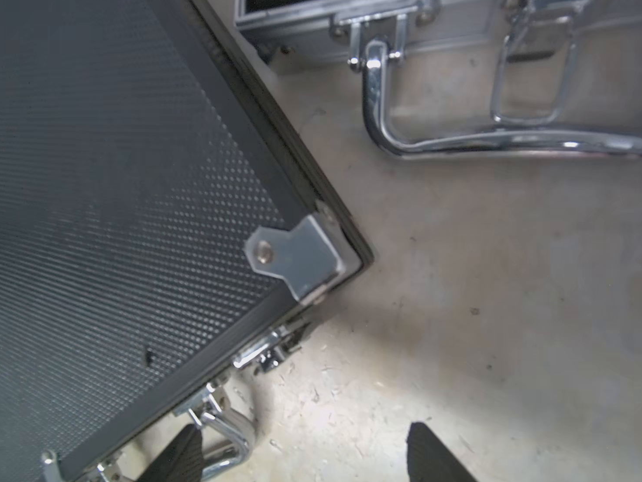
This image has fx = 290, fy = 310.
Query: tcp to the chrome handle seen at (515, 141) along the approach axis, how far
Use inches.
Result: 1.8 in
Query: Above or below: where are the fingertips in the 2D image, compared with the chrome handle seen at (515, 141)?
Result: Below
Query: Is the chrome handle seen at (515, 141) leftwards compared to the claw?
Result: No
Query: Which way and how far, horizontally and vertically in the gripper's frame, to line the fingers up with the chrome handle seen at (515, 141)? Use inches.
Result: 2.8 in to the right, then 3.0 in up
